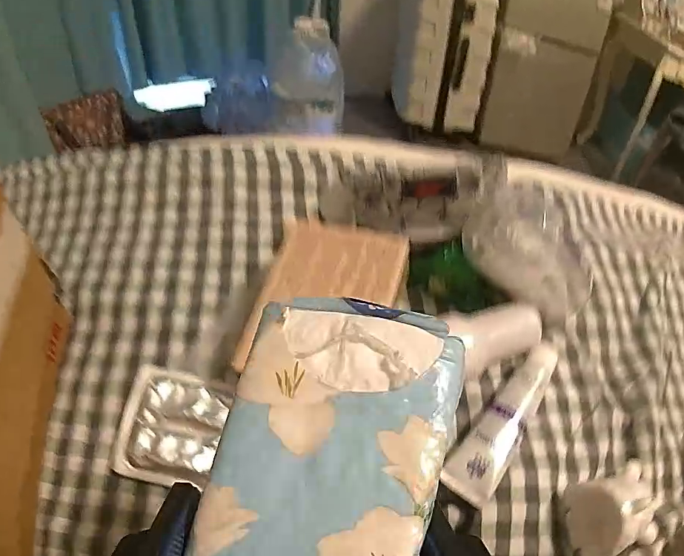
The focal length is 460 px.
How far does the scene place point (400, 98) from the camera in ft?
4.97

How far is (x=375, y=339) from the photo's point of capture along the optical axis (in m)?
0.10

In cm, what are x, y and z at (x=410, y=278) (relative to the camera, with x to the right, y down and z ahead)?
(5.1, -0.1, 33.7)

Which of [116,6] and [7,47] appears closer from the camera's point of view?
[7,47]

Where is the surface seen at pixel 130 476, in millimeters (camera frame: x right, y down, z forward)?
(-124, 112, 227)

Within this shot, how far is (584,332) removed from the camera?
0.32m

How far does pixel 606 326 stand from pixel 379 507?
323 mm

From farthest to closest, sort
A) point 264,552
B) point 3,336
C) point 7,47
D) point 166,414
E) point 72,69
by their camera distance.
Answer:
point 72,69, point 7,47, point 166,414, point 3,336, point 264,552

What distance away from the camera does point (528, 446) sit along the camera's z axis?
0.26 m

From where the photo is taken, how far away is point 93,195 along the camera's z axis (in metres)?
0.37

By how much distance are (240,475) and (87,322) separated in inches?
10.55

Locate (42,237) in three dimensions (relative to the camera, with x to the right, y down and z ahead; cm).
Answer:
(-26.5, -4.9, 34.6)

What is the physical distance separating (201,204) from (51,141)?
3.691ft

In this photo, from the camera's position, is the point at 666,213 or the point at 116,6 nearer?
the point at 666,213

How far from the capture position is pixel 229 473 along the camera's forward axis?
0.09m

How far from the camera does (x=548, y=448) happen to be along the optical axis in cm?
26.0

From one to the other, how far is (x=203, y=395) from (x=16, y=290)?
132 millimetres

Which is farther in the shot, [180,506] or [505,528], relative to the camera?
[505,528]

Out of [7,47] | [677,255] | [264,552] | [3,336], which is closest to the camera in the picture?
[264,552]

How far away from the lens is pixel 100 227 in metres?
0.35

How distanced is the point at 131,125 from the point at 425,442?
5.360ft

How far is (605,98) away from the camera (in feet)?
4.89

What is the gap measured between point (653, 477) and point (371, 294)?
0.791 feet
